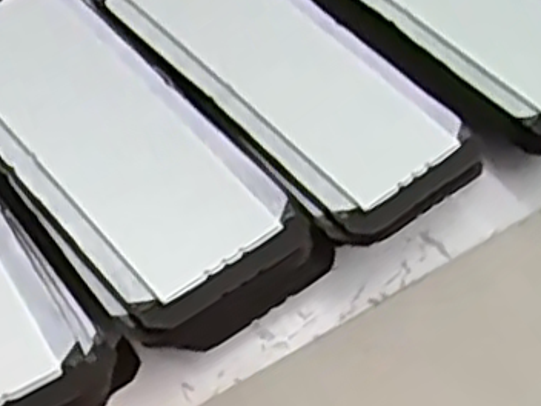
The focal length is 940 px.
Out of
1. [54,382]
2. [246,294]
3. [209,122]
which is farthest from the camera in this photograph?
[209,122]

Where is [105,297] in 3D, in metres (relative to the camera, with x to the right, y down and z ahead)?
(-0.053, 0.030, 0.302)

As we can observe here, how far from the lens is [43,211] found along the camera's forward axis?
31.5 centimetres

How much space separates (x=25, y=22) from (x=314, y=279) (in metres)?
0.152

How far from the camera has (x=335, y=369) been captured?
31.8 centimetres

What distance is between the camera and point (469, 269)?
0.349 m

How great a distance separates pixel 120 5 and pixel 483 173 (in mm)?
159

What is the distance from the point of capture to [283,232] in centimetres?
32.0

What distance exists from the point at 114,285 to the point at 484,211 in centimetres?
14.7

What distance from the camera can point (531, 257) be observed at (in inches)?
13.89

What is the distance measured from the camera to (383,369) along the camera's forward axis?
320mm

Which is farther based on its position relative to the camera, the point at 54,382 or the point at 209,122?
the point at 209,122

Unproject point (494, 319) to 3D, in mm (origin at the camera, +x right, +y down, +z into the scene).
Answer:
(79, 41, 337)

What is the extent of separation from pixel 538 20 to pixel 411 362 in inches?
6.28

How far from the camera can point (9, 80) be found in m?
0.356

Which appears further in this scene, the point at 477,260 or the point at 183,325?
the point at 477,260

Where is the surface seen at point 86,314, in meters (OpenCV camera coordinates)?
(-0.059, 0.036, 0.300)

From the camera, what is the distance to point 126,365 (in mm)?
309

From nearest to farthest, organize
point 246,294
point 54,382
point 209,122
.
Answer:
point 54,382, point 246,294, point 209,122

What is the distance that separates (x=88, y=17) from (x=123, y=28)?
15 mm

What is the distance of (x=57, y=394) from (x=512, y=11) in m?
0.242

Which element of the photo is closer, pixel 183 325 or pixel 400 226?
pixel 183 325

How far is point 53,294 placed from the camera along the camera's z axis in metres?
0.298
